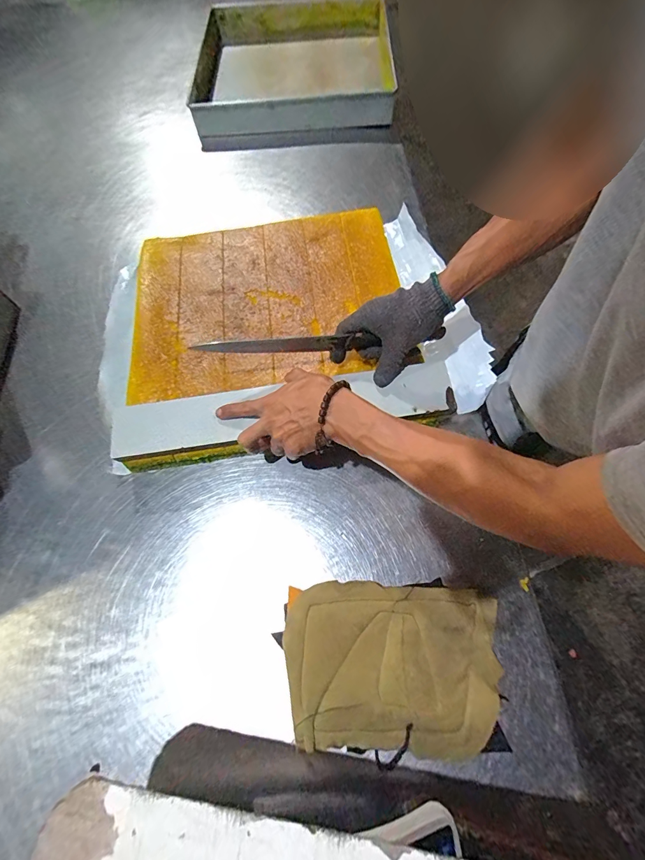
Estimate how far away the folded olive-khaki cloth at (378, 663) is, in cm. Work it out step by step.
Edge pixels: (286, 673), (503, 673)
Physical size ≈ 23.6 cm
Apparent size = 503 − 286 = 217 px
Focal length ≈ 370 px
Depth = focal length × physical size ÷ apparent size = 370 × 23.6 ÷ 217 = 40.2 cm
